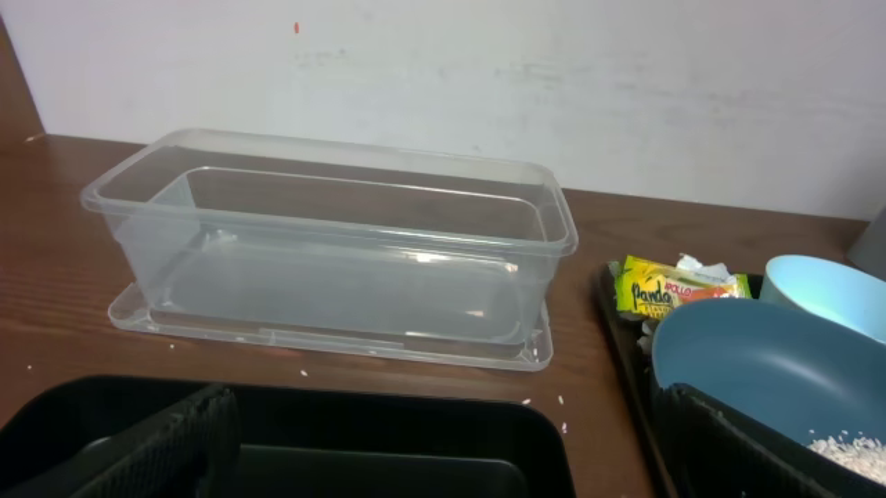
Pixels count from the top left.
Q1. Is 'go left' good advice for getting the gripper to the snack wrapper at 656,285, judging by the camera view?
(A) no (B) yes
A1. (A) no

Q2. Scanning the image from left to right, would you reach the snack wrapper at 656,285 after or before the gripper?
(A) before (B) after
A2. (B) after

